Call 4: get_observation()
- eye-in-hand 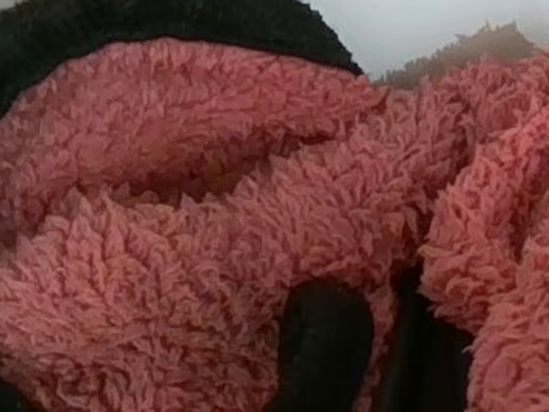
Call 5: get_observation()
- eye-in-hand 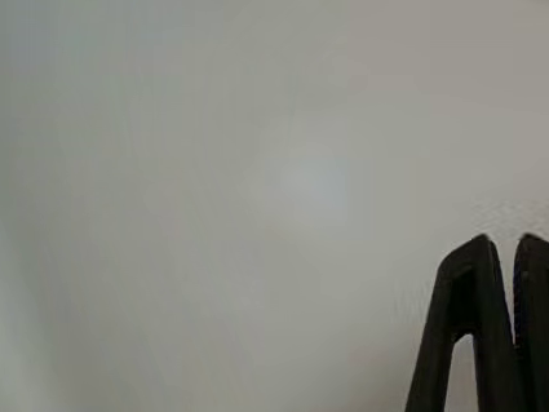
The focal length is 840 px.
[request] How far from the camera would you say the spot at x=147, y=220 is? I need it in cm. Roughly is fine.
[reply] About 31 cm from the camera.
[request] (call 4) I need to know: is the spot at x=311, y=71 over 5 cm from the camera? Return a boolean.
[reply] True
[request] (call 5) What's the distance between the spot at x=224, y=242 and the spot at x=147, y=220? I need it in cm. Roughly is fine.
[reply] Close to 3 cm.
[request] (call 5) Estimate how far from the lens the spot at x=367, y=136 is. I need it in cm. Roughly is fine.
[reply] Looks like 35 cm.
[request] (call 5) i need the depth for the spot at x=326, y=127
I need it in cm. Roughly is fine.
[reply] That's 34 cm.
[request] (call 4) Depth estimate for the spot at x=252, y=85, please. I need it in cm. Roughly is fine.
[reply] Its depth is about 11 cm.
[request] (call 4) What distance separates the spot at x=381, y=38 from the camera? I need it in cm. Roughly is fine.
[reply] Looks like 11 cm.
